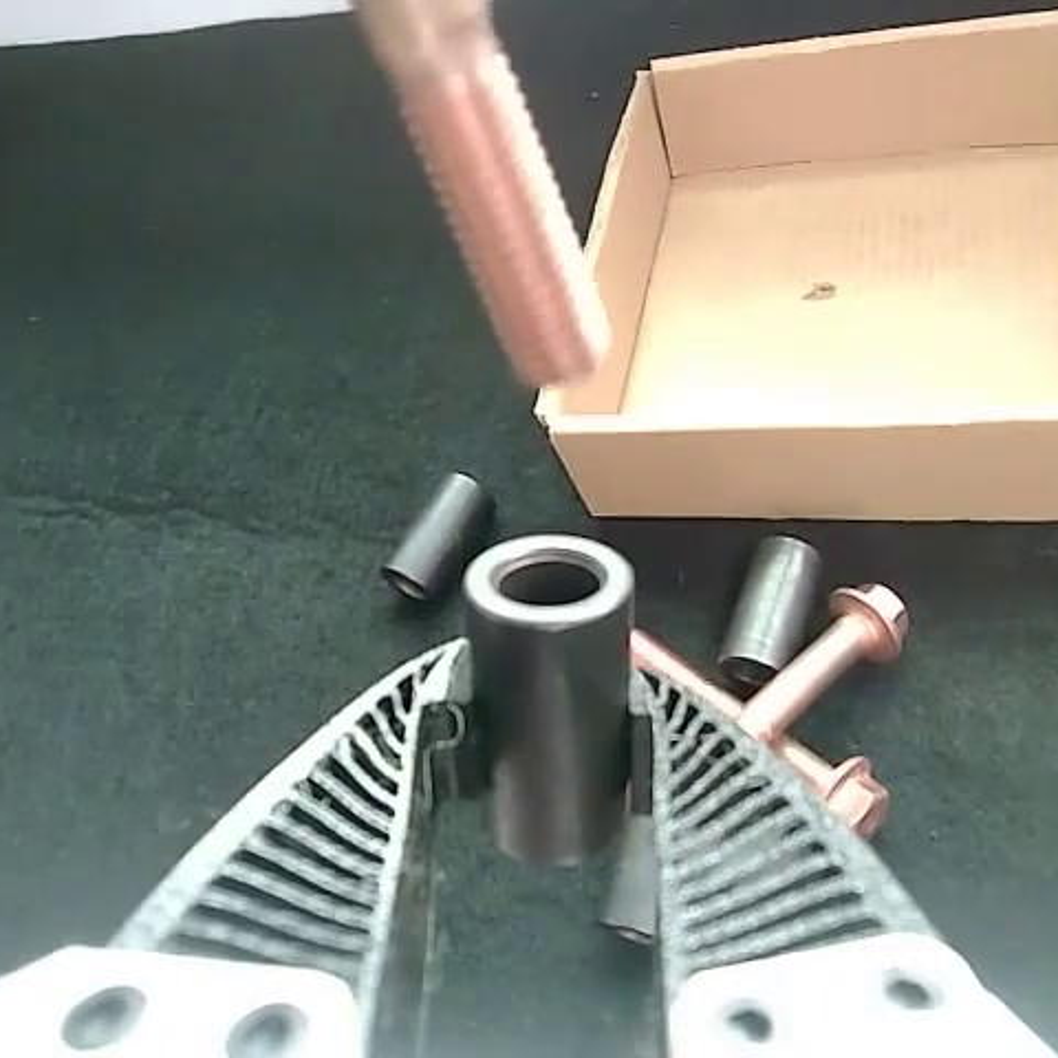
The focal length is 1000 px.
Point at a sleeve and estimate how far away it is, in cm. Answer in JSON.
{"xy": [549, 715], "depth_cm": 11.5}
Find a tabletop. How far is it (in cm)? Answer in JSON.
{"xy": [144, 441], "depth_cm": 38.4}
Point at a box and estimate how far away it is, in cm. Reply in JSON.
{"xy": [891, 468], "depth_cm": 25.5}
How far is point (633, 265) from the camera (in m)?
0.333
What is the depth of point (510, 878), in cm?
24.7
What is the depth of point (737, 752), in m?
0.108
